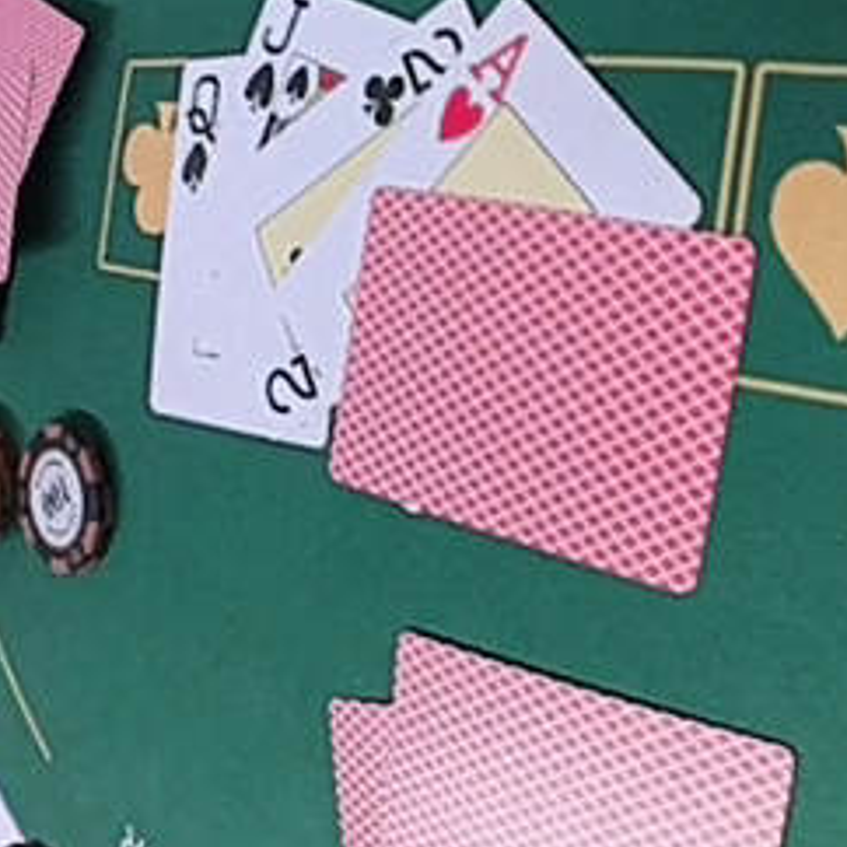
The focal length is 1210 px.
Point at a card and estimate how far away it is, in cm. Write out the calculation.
Position in the image: (547, 358)
Opposite edges: (514, 542), (567, 213)
Span in pixels = sqrt((567 - 514)**2 + (542 - 213)**2) = 333 px
Actual span ~ 6.3 cm
Distance from the camera = focal length * actual span / span in pixels = 1210 * 6.3 / 333 = 22.9 cm
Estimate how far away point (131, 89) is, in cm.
30.1
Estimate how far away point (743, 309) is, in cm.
20.6
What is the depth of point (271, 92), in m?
0.270
